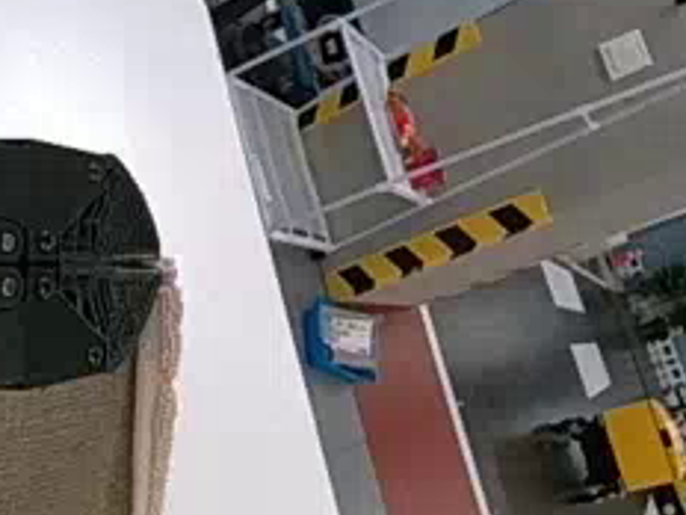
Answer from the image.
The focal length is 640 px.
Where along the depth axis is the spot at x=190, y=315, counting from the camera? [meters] I'd estimate 0.371 meters.
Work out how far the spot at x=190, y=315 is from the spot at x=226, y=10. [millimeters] They're about 1796 millimeters apart.
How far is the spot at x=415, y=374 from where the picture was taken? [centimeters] Depth: 271.2 centimeters.
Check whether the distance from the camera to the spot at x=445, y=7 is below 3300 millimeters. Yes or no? yes
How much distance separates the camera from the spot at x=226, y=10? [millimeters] It's 1966 millimeters away.
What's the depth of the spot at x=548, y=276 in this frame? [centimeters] 661.5 centimeters from the camera.
